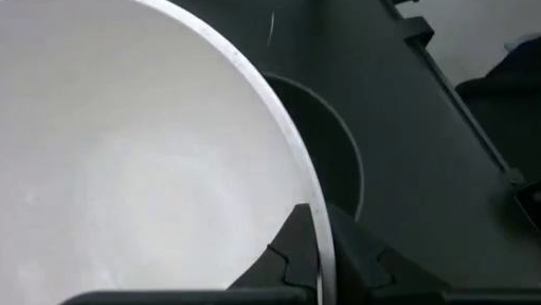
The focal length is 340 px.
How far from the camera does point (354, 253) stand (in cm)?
7.1

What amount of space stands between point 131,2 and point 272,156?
5.9 cm

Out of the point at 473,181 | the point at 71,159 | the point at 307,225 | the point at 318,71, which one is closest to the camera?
the point at 307,225

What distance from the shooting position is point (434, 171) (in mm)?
299

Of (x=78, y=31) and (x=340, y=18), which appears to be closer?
(x=78, y=31)

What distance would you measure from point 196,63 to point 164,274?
8.6 cm

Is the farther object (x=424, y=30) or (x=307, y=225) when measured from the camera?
(x=424, y=30)

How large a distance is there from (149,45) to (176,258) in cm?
8.2

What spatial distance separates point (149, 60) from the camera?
0.381ft

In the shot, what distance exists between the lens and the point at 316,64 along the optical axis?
0.35 metres

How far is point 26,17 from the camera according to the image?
107 mm

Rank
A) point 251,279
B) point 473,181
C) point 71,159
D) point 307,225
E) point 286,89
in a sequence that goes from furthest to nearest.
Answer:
point 473,181 → point 286,89 → point 71,159 → point 307,225 → point 251,279

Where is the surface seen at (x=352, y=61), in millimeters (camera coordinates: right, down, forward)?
(83, -91, 346)

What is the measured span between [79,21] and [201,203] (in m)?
0.07

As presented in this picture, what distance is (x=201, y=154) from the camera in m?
0.13

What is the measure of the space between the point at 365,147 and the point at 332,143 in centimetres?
8.8

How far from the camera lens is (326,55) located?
1.148 feet

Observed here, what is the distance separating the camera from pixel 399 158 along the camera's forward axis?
304 millimetres

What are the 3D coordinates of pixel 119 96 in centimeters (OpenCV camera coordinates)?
(-5.6, -2.0, 13.0)

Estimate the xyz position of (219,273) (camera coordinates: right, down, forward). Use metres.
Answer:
(-0.019, 0.047, 0.131)

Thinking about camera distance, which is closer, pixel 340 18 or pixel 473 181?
pixel 473 181

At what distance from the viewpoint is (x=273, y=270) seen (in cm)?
6.4

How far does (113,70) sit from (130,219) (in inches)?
2.37
